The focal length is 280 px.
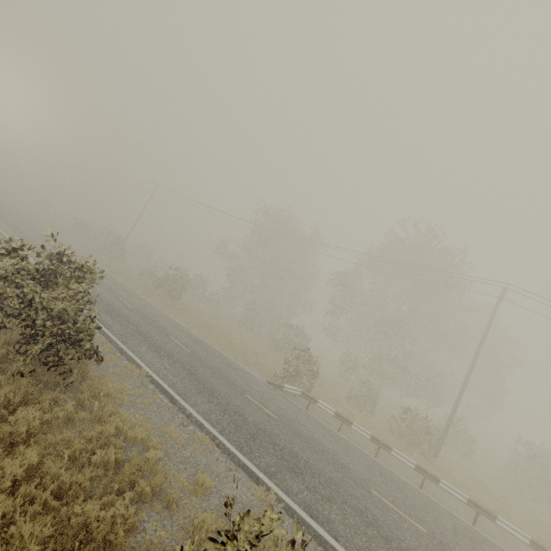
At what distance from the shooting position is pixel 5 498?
180 inches

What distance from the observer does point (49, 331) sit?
263 inches

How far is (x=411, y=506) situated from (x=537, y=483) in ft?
52.3

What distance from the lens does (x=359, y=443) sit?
46.2ft

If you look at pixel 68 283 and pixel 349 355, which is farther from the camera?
pixel 349 355

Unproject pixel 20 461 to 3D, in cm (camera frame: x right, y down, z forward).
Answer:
(-457, 334, 494)

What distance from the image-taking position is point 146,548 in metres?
4.72

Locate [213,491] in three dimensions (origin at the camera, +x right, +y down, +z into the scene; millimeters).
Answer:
(-1402, 4844, 6188)

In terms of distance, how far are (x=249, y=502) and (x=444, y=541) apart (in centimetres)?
669

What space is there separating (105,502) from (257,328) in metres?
27.2

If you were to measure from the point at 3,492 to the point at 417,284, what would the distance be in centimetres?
2755

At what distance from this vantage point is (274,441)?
9.66 metres

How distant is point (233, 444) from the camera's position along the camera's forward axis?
27.8 ft

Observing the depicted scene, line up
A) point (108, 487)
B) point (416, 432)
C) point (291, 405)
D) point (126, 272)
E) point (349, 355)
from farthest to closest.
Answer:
point (126, 272) > point (349, 355) > point (416, 432) > point (291, 405) > point (108, 487)

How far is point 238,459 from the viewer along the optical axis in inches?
314

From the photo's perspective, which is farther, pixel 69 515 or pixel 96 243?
pixel 96 243

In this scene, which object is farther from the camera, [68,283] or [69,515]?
[68,283]

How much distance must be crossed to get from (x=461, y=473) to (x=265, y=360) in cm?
1362

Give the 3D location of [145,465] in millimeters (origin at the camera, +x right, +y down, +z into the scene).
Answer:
(-2769, 4056, 5887)

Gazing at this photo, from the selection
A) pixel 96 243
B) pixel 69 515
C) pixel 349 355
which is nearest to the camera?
pixel 69 515
